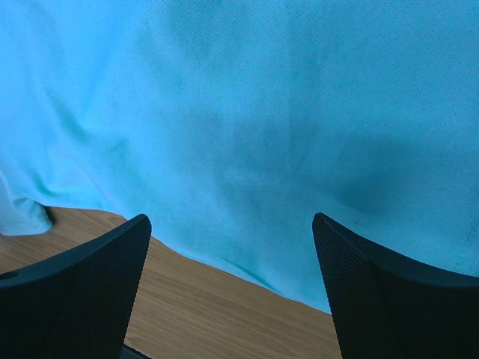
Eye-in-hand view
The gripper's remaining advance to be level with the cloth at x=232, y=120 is 6.1 cm.
